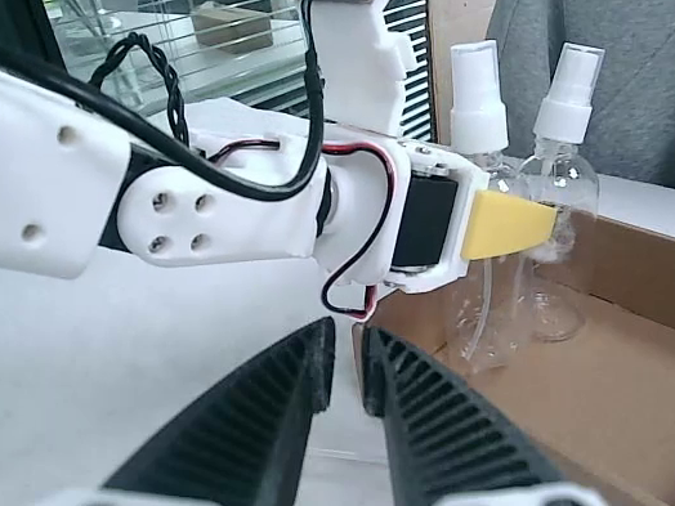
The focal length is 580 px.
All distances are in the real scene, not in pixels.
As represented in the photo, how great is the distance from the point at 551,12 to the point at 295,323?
0.356 meters

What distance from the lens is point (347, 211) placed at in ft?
0.599

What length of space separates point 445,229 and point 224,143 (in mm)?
75

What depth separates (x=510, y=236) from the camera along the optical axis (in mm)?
213

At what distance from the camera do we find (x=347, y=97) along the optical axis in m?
0.181

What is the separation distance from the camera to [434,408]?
105 millimetres

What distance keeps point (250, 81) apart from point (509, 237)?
863 mm

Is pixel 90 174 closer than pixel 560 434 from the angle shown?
Yes

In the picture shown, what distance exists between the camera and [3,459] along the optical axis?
30.5 cm

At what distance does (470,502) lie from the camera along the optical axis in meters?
0.078

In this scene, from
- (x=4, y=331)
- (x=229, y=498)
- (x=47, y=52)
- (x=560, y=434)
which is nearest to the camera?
(x=229, y=498)

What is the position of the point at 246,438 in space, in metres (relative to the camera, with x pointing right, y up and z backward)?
(-0.015, -0.030, -0.097)

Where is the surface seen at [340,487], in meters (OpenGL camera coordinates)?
(0.002, -0.105, -0.264)

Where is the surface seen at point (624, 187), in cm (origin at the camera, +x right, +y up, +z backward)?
(24.6, 5.6, -48.4)

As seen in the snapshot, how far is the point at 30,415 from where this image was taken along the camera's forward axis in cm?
32.9

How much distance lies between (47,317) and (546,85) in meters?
0.450

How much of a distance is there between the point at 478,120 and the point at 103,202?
155 mm

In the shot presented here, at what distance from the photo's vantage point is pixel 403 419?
0.104 m

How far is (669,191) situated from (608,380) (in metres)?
0.249

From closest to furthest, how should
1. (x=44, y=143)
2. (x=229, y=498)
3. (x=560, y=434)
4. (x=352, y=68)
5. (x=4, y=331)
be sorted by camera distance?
1. (x=229, y=498)
2. (x=44, y=143)
3. (x=352, y=68)
4. (x=560, y=434)
5. (x=4, y=331)

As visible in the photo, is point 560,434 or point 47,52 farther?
point 47,52

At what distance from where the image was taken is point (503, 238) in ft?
0.685

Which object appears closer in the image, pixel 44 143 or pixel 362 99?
pixel 44 143
